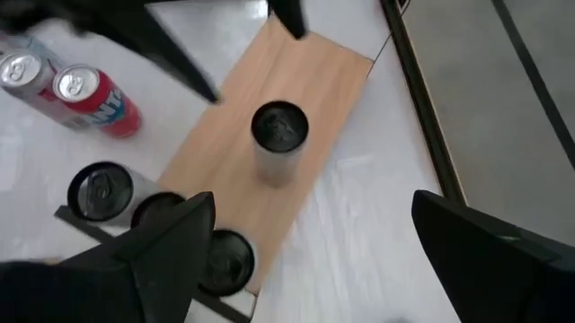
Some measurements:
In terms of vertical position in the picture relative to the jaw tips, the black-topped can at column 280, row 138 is further up.
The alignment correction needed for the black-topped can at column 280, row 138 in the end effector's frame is 0.017 m to the left and 0.022 m down.
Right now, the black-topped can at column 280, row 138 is 0.172 m from the gripper tips.
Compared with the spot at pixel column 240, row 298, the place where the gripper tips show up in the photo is higher.
